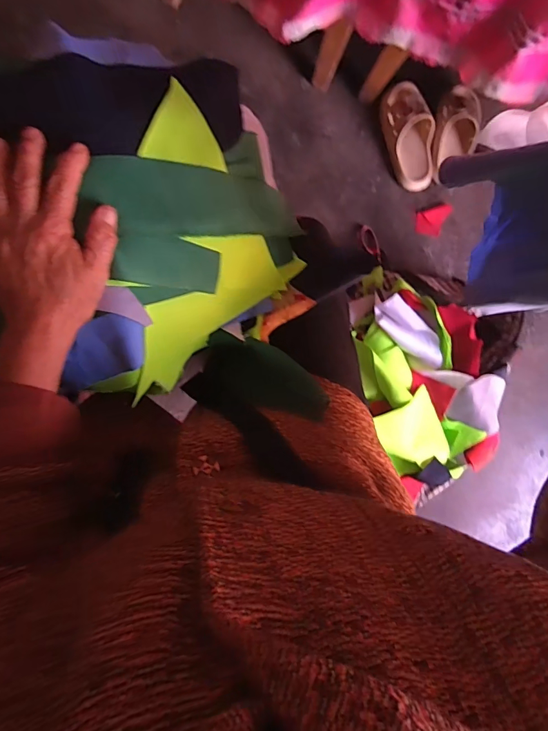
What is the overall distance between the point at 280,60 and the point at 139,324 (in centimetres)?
81.3

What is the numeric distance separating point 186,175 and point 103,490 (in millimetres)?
302

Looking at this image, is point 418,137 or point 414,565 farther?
point 418,137

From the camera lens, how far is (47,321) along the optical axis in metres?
0.32

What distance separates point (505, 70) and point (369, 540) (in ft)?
2.10

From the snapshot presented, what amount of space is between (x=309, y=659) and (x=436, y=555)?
0.12 m

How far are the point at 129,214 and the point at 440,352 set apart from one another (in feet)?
2.05

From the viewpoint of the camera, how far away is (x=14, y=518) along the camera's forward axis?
0.959 feet

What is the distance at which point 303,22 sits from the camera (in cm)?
65.3

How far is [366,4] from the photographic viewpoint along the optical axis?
0.61 meters

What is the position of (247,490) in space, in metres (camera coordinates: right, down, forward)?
(-0.018, 0.086, 0.283)

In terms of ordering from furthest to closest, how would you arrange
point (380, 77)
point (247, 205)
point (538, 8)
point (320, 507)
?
point (380, 77), point (538, 8), point (247, 205), point (320, 507)

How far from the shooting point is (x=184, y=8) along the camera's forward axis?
851mm

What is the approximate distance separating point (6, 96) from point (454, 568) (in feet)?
2.42

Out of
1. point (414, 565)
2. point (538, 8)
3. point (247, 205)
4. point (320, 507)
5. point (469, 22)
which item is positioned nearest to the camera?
point (414, 565)

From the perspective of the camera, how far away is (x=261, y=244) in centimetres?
40.8

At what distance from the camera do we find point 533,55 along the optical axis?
537 millimetres

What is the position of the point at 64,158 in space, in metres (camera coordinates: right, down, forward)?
(-0.162, -0.160, 0.322)

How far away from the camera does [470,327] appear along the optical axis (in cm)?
77.9

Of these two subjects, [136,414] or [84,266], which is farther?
[136,414]

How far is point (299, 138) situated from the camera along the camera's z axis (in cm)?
88.4

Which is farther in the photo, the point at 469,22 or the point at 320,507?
the point at 469,22

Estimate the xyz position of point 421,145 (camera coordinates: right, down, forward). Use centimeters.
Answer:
(31.9, -47.5, 89.5)
